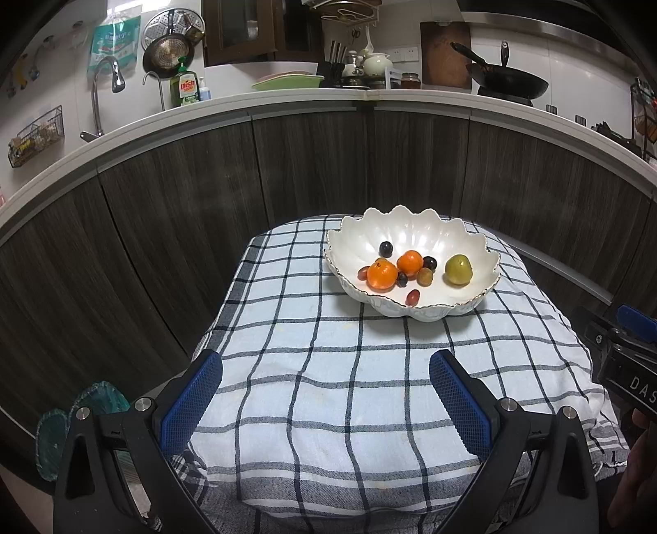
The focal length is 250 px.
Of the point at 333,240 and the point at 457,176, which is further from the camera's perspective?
the point at 457,176

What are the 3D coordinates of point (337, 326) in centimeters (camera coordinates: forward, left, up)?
(34.0, -1.7, -6.4)

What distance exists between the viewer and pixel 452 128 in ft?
1.858

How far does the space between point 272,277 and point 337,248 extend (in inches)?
4.87

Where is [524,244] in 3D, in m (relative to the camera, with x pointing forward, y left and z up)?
(0.561, -0.580, 0.101)

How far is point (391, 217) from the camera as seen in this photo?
478 mm

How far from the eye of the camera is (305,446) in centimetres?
20.7

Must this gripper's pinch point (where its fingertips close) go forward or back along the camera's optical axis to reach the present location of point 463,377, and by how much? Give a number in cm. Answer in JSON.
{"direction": "back", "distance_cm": 5.1}

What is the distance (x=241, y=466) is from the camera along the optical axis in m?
0.187

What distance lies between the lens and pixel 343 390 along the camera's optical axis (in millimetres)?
260

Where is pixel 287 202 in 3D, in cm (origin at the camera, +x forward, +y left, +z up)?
(72.7, 11.0, 23.0)

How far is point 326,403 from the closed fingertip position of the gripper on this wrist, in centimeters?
15.2

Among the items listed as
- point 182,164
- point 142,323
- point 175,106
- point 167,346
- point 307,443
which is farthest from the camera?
point 175,106

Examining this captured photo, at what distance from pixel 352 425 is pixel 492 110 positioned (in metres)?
0.735

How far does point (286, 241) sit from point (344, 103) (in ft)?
1.768

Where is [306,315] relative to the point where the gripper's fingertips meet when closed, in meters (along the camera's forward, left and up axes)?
(0.229, 0.026, -0.017)

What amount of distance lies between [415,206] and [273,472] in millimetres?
845

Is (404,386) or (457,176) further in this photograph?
(457,176)

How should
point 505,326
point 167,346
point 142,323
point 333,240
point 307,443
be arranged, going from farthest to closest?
point 167,346, point 142,323, point 333,240, point 505,326, point 307,443

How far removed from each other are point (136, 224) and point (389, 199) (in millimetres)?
818

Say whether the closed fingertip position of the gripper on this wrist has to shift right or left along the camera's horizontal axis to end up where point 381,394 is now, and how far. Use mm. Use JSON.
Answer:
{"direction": "right", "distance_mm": 63}

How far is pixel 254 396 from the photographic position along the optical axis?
0.256m

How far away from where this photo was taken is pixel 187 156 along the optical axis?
470 millimetres

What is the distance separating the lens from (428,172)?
70.9 cm

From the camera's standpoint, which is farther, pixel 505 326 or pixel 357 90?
pixel 357 90

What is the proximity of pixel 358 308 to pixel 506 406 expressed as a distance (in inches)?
12.00

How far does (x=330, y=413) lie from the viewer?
0.237 m
